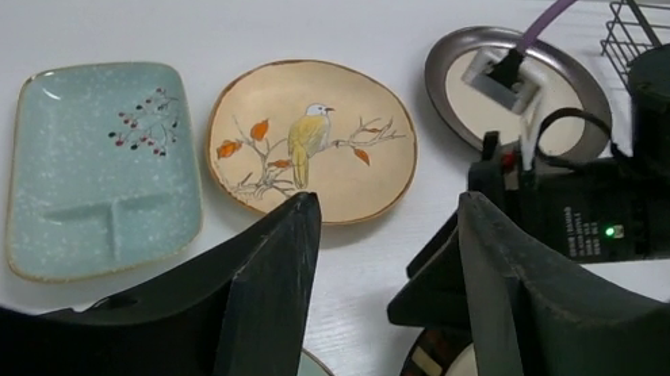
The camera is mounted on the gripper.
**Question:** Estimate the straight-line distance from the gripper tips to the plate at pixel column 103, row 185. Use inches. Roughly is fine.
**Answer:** 15

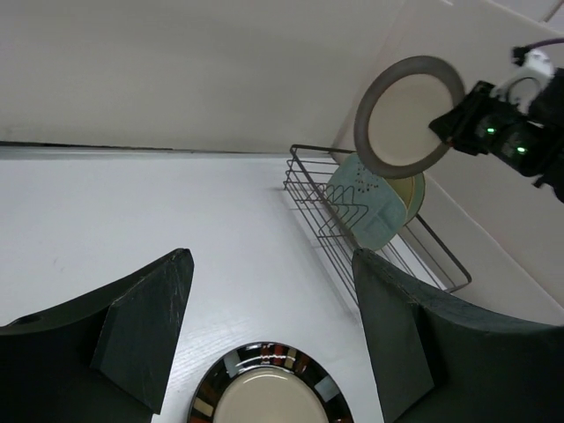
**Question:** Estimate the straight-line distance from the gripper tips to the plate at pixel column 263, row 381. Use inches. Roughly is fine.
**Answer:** 15

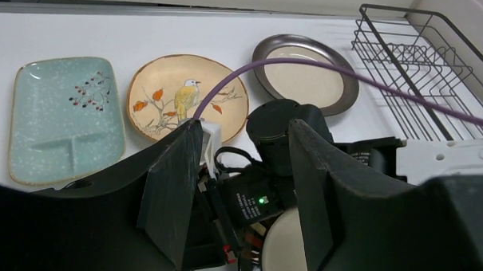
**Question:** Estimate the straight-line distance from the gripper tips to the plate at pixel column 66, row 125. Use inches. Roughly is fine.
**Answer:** 16

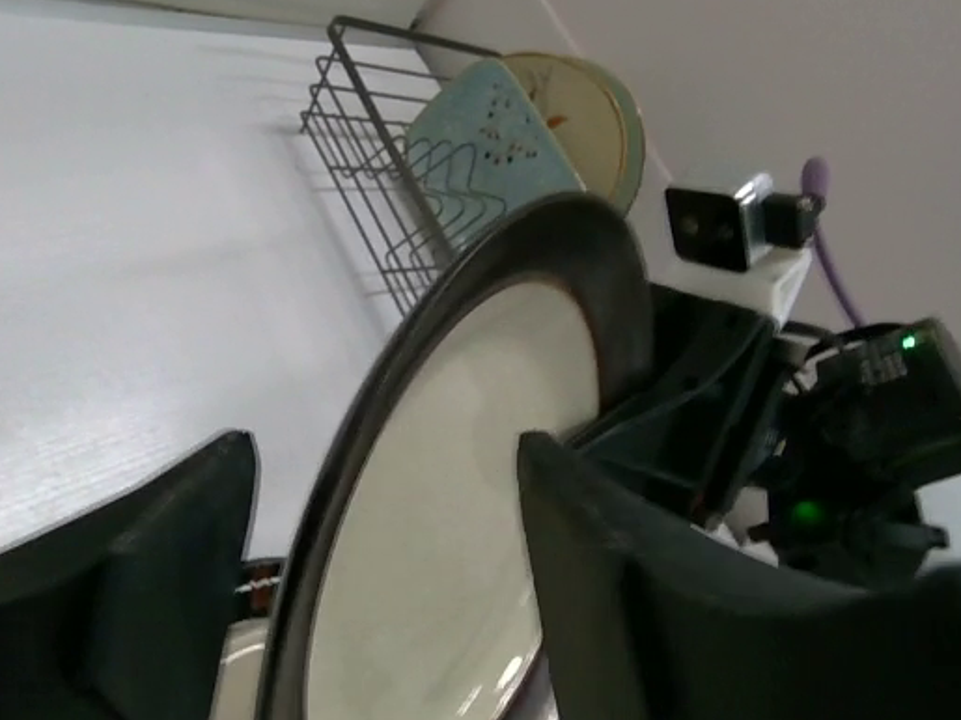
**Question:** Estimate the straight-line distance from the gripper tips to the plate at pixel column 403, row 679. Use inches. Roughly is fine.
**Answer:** 4

